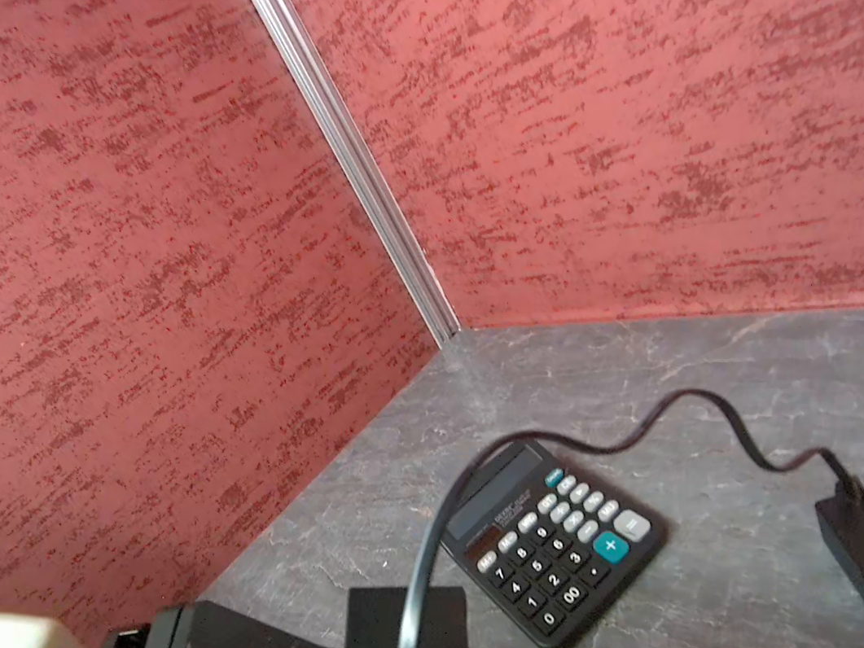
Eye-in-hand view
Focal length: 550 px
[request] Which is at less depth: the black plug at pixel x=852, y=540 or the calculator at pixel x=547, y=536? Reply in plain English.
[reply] Weighing the black plug at pixel x=852, y=540 against the calculator at pixel x=547, y=536 for camera distance, the nearer is the black plug.
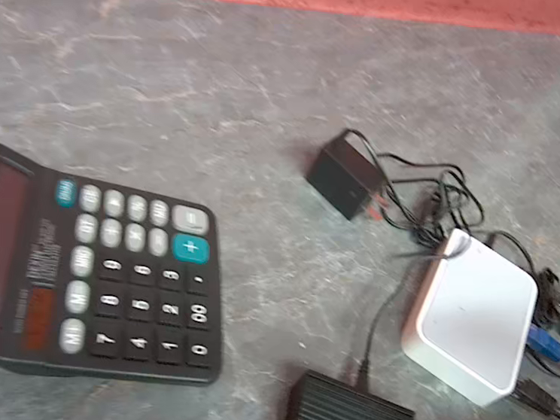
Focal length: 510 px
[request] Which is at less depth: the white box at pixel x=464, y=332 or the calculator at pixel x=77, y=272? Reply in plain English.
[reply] Weighing the white box at pixel x=464, y=332 against the calculator at pixel x=77, y=272 for camera distance, the nearer is the calculator.
